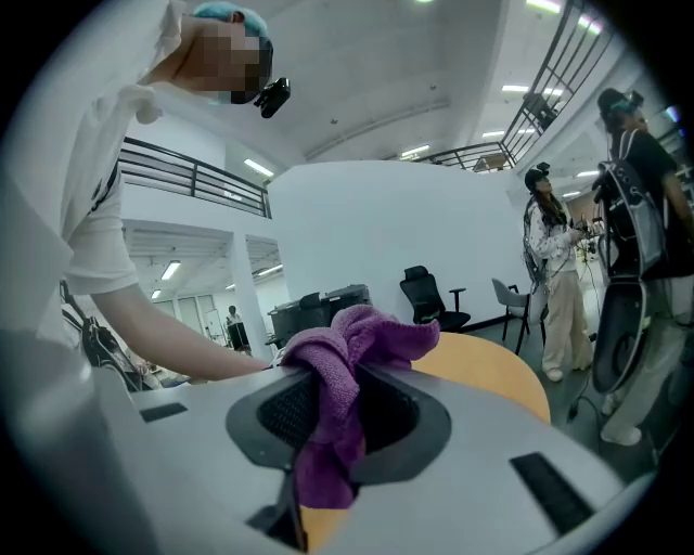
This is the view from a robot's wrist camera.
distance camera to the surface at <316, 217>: 2.6 metres
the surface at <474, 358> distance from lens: 0.5 metres
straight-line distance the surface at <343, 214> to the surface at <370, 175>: 0.8 metres
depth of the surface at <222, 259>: 3.3 metres
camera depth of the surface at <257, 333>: 2.2 metres
